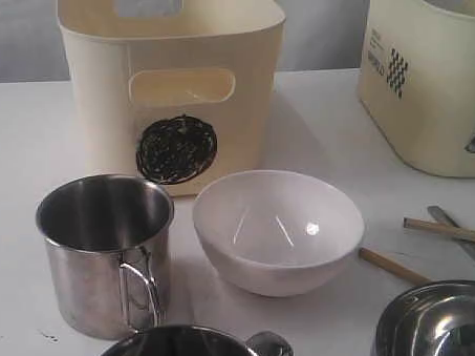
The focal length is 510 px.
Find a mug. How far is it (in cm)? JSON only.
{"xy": [104, 225], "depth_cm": 35.6}
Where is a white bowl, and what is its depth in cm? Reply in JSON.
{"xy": [279, 233], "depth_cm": 40.4}
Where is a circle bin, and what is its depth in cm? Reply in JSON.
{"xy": [172, 89], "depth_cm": 61.7}
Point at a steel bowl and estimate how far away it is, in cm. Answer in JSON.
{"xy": [437, 354], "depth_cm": 26.0}
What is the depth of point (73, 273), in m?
0.293
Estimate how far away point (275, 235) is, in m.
0.403
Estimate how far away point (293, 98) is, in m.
0.645
